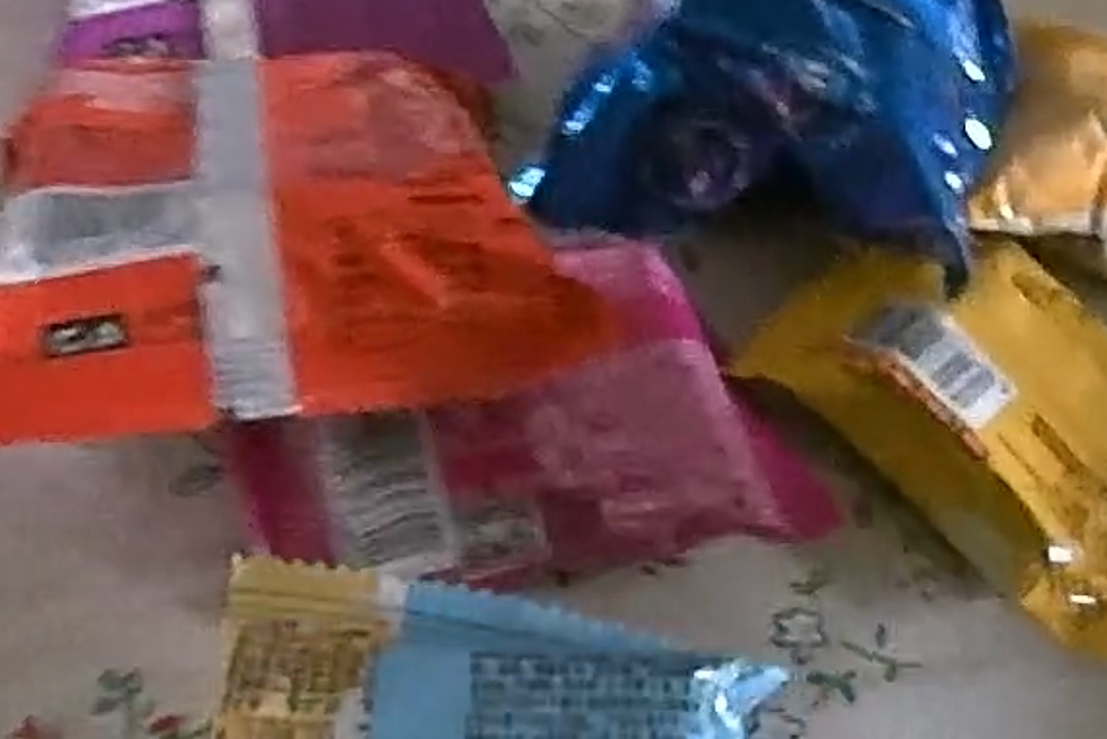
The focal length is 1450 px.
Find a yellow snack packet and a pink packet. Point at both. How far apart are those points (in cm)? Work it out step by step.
Yellow snack packet: at (1012, 417), depth: about 21.8 cm
Pink packet: at (636, 452), depth: about 21.4 cm
Offset in the image plane: about 6.3 cm
Depth offset = 21.8 - 21.4 = 0.4 cm
Distance = sqrt(offset in the image plane^2 + depth offset^2) = sqrt(6.3^2 + 0.4^2) = 6.3 cm
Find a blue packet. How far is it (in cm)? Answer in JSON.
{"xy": [819, 41], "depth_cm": 22.0}
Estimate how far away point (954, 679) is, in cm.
21.5
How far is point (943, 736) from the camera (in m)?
0.21
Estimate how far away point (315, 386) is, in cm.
19.8
